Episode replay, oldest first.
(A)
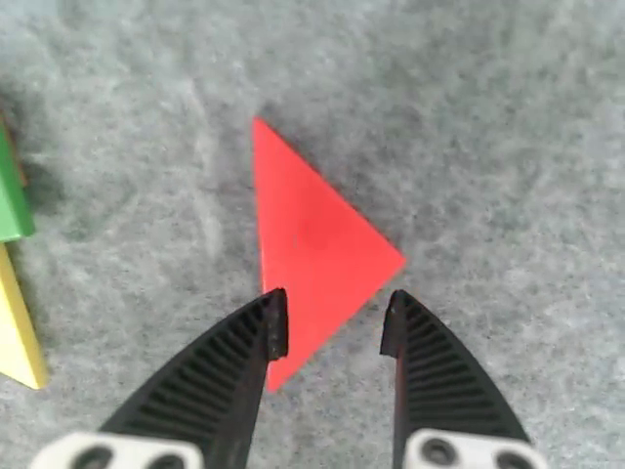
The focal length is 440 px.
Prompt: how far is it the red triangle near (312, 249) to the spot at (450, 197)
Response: approx. 5.1 centimetres

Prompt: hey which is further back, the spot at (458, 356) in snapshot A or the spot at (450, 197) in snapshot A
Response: the spot at (450, 197) in snapshot A

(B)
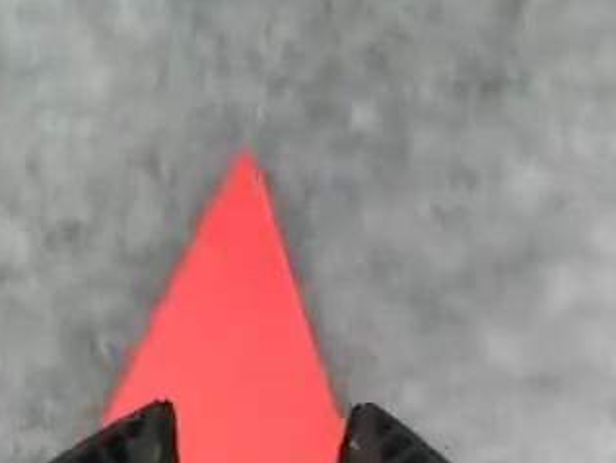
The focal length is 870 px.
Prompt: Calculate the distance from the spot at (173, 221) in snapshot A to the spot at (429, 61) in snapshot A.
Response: approx. 10.1 centimetres

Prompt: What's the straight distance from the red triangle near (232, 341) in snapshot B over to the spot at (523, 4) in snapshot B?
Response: approx. 8.2 centimetres

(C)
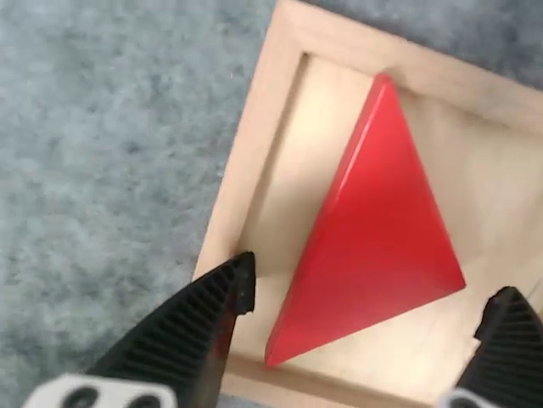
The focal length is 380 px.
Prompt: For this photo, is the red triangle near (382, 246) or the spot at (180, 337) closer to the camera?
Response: the spot at (180, 337)

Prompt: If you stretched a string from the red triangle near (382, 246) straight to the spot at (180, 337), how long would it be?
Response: approx. 6.3 centimetres

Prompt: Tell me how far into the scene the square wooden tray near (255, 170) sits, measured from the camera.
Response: approx. 11.3 centimetres

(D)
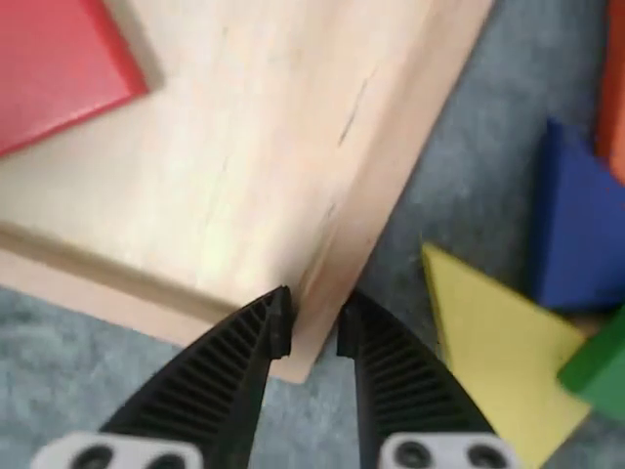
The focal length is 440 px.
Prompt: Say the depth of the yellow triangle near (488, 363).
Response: approx. 11.9 centimetres

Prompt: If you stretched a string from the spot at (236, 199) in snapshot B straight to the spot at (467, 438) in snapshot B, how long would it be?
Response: approx. 6.9 centimetres

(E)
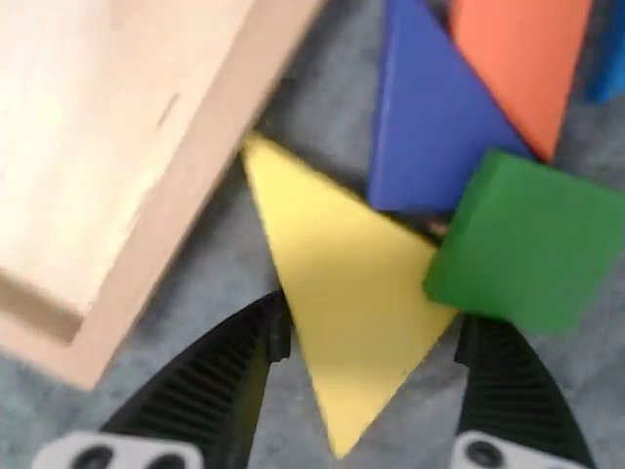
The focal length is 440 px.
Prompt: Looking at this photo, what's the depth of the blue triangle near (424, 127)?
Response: approx. 9.6 centimetres

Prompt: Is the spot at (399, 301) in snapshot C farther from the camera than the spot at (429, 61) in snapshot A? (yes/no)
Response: no

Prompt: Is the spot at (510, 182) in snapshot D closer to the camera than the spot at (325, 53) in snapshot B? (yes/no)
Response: yes

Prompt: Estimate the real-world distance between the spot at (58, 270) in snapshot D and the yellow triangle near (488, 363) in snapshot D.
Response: approx. 11.6 centimetres

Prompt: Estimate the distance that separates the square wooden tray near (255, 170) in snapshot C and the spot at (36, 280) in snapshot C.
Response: approx. 8.5 centimetres

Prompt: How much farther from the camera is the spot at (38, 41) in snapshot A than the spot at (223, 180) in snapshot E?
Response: 2.8 centimetres

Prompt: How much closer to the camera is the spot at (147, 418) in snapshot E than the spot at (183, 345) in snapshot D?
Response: 4.1 centimetres

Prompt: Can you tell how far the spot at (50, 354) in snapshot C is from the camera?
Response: approx. 14.1 centimetres

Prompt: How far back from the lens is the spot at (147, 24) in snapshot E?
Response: approx. 9.4 centimetres

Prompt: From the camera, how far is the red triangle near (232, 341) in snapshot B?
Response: approx. 16.6 centimetres

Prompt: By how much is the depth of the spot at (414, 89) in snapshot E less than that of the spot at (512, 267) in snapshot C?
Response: 3.2 centimetres

